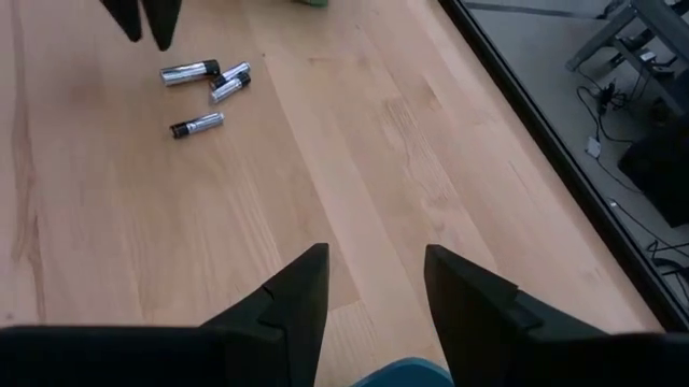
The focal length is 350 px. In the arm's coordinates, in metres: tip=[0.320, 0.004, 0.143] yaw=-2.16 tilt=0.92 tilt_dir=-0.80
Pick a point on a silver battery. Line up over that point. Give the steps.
Silver battery: at (238, 82)
Spot straight below the gripper: (303, 335)
Gap right in the picture ≈ -0.076 m
Gap up in the picture ≈ 0.209 m
Picture right, in the arm's axes = (cos(yaw), sin(yaw)) = (cos(-2.16), sin(-2.16)) = (-0.556, -0.831)
Picture up, in the arm's axes = (-sin(yaw), cos(yaw)) = (0.831, -0.556)
Move = gap right * picture right + gap up * picture up = -0.076 * (-0.556, -0.831) + 0.209 * (0.831, -0.556) = (0.216, -0.053) m
New position = tip + move = (0.320, 0.004) + (0.216, -0.053) = (0.536, -0.049) m
Length of the move = sqrt(0.216^2 + (-0.053)^2) = 0.222 m
Lined up already (within 0.02 m)? 0.222 >= 0.02, so no
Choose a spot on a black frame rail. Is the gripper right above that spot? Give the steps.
Black frame rail: at (665, 306)
Spot straight below the gripper: (303, 335)
Gap right in the picture ≈ 0.368 m
Gap up in the picture ≈ 0.044 m
Picture right, in the arm's axes = (cos(yaw), sin(yaw)) = (cos(-2.16), sin(-2.16)) = (-0.556, -0.831)
Picture up, in the arm's axes = (-sin(yaw), cos(yaw)) = (0.831, -0.556)
Move = gap right * picture right + gap up * picture up = 0.368 * (-0.556, -0.831) + 0.044 * (0.831, -0.556) = (-0.168, -0.330) m
New position = tip + move = (0.320, 0.004) + (-0.168, -0.330) = (0.152, -0.326) m
Length of the move = sqrt((-0.168)^2 + (-0.330)^2) = 0.370 m
Lined up (within 0.02 m)? 0.370 >= 0.02, so no
